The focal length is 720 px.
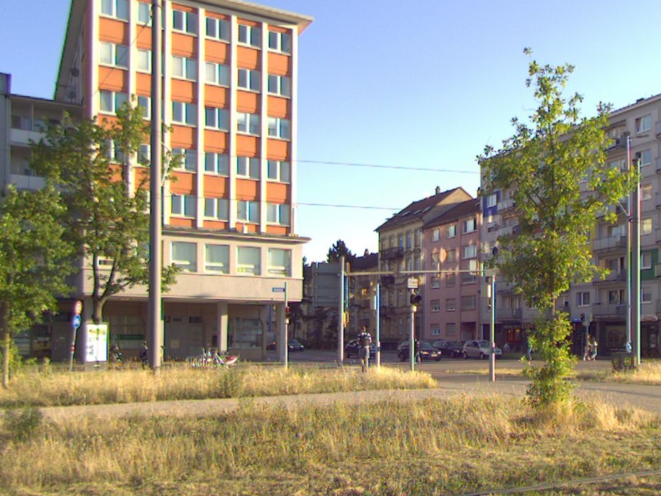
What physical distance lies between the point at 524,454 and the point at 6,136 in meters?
48.8

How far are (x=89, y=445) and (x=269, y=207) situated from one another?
4079cm

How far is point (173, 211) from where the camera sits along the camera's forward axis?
156ft

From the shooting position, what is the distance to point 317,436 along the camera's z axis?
385 inches

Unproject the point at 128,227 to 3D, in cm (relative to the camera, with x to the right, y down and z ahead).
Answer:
(-1021, -91, 3892)

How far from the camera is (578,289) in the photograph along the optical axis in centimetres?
6552

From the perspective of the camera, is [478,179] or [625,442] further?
[478,179]

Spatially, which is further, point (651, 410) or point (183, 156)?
point (183, 156)

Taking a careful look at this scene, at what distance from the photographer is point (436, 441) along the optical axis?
31.3 ft

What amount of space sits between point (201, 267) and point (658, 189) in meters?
36.1

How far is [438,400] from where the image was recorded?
13.7 m

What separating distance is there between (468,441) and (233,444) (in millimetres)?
3057

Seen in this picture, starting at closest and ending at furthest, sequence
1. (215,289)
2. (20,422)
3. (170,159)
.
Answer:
(20,422) < (170,159) < (215,289)

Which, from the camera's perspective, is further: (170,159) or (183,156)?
(183,156)

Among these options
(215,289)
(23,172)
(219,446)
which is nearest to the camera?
(219,446)

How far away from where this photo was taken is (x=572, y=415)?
10903 millimetres

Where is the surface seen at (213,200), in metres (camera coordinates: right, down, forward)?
(-7.45, -2.84, 48.73)

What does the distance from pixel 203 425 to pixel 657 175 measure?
5498cm

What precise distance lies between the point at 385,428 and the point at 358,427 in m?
0.49

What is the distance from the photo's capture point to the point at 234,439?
29.8 ft

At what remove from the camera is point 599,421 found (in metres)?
10.7

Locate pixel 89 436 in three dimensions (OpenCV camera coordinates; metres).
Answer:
(-3.39, 2.59, 10.58)

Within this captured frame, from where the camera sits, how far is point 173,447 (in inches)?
390
